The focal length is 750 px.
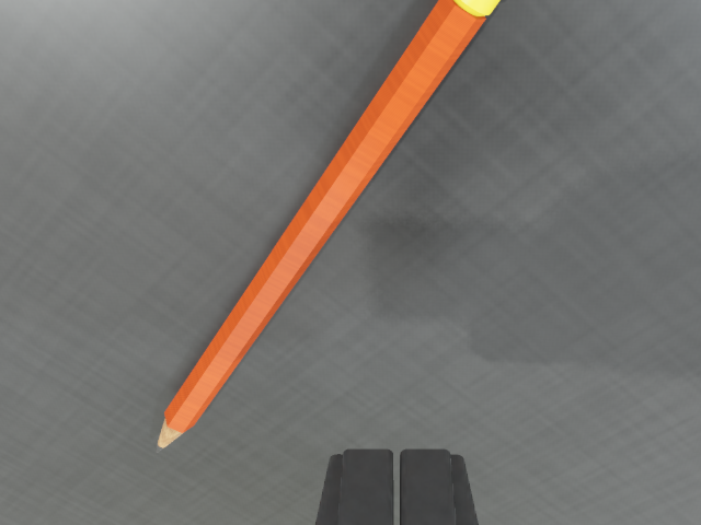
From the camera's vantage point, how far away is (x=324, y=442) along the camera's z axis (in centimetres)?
17.2

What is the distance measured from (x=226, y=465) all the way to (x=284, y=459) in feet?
0.05

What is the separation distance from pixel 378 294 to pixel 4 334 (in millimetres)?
81

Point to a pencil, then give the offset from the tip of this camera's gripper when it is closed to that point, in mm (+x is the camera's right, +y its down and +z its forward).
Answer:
[330,201], offset (-10, -47, 9)

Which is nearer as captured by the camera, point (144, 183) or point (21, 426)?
point (144, 183)

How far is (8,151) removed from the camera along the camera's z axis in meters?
0.13

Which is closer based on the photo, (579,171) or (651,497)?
(579,171)

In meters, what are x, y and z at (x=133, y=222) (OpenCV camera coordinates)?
(-0.040, -0.007, 0.141)

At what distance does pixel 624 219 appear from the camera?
0.418ft

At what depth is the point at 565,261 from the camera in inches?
5.29

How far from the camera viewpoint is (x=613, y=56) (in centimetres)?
11.1

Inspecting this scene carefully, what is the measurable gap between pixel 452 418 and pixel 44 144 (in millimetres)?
98

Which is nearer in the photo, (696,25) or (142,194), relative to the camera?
(696,25)

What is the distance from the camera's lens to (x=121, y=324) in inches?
6.18

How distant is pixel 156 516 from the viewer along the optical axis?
19.8 cm

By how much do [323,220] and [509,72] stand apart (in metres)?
0.04

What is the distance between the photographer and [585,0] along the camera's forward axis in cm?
10.7

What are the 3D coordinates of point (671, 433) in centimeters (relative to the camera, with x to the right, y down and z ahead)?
(6.9, 3.7, 15.8)
